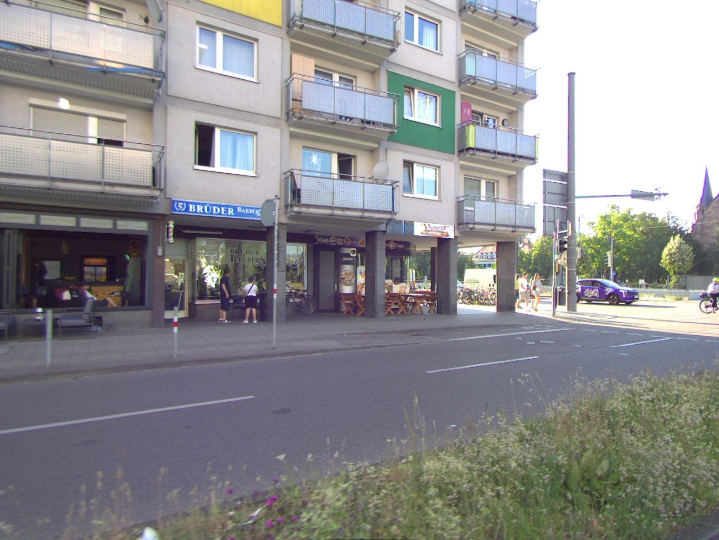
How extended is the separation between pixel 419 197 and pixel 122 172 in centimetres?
1011

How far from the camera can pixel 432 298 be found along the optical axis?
19364 millimetres

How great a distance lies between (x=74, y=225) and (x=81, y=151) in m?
1.97

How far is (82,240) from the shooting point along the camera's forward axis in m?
17.2

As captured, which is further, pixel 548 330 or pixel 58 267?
pixel 58 267

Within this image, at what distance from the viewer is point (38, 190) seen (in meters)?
10.9

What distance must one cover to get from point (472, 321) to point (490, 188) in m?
7.76

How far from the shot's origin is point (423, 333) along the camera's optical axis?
1243 centimetres

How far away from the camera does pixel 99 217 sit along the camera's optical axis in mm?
11952

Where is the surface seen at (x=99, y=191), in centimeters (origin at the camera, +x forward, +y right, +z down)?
(1131, -651, -189)

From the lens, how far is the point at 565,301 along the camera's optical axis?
21996 mm

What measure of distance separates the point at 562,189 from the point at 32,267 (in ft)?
77.4

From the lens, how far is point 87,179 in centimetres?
1193

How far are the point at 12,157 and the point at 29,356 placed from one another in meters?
4.80

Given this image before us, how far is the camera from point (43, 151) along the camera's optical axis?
10573 mm

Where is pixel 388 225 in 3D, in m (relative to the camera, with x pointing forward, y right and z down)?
(16.28, 1.10, -1.56)

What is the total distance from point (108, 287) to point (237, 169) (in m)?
5.89

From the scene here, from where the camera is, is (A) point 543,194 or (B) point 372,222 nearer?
(B) point 372,222

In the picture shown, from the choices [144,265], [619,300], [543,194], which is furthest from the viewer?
[619,300]

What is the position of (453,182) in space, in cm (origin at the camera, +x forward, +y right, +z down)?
(1800, 386, -343)

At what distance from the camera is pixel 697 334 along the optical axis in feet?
37.7

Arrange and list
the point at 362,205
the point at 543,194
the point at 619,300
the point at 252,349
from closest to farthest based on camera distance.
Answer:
the point at 252,349 → the point at 362,205 → the point at 543,194 → the point at 619,300

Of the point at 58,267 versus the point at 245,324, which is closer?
the point at 245,324
